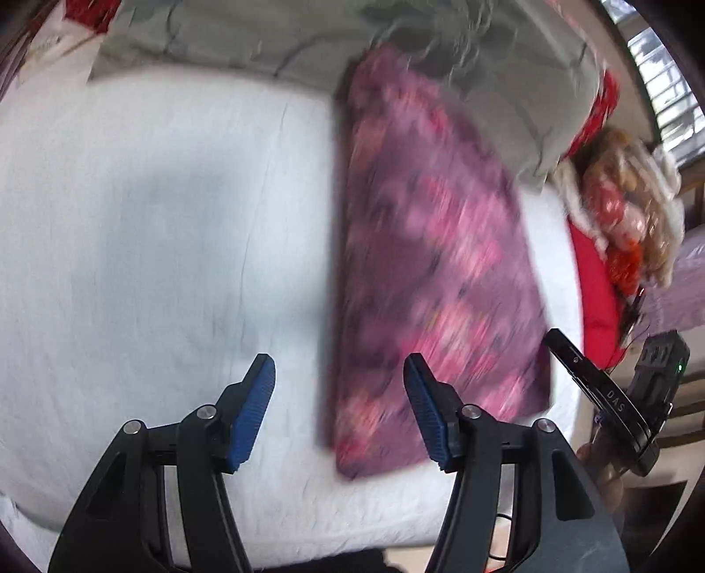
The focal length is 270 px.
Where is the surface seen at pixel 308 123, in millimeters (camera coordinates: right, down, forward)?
(-28, -140, 200)

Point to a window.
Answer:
[666,84]

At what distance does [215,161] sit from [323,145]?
0.286ft

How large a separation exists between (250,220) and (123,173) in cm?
10.6

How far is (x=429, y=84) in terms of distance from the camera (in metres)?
0.203

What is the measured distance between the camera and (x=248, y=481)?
0.120 m

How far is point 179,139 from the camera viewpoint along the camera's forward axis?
5.98 inches

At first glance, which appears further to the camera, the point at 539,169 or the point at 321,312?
the point at 539,169

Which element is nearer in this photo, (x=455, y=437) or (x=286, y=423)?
(x=455, y=437)

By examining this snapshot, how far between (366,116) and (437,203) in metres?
0.090

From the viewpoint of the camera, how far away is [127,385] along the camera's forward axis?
10.6 cm

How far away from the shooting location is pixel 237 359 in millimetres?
138

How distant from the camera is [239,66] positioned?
17.8 centimetres

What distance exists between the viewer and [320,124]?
20.5 cm

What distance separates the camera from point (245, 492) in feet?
0.384

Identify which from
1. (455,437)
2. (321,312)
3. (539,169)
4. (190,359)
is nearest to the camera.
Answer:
(455,437)

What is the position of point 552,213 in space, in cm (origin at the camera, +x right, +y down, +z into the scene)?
(39.2, -13.9, 37.9)

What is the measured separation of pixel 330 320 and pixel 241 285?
0.187 ft
